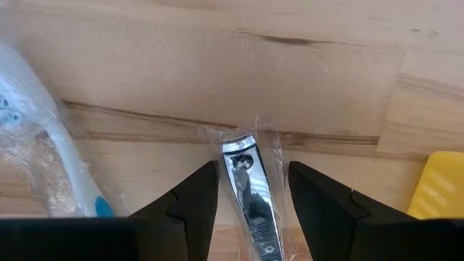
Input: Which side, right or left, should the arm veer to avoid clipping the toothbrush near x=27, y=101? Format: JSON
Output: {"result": "right"}
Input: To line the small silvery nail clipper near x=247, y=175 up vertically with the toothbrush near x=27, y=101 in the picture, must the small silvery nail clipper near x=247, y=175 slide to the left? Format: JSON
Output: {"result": "yes"}
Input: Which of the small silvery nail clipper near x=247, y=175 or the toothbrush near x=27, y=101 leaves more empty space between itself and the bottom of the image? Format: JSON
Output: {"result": "the toothbrush"}
